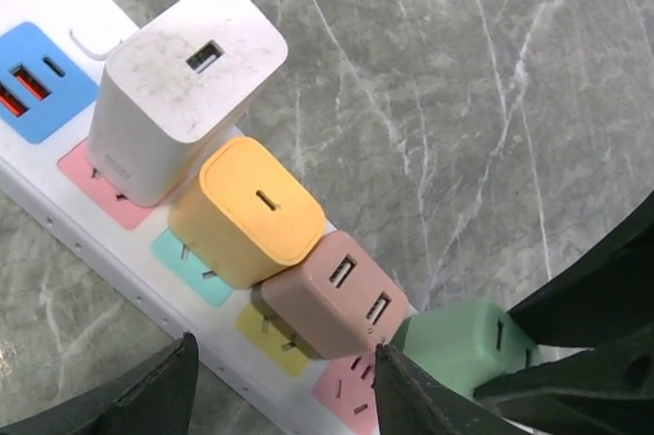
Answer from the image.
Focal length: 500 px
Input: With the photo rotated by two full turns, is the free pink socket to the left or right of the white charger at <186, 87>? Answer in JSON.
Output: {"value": "right"}
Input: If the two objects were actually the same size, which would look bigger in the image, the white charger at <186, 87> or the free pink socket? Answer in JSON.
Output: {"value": "the white charger"}
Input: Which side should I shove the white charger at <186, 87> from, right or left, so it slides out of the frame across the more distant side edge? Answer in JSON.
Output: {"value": "left"}
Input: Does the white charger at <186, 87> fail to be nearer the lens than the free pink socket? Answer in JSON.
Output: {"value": "no"}
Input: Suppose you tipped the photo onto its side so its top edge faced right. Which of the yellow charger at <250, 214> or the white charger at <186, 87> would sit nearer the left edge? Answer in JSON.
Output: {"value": "the yellow charger"}
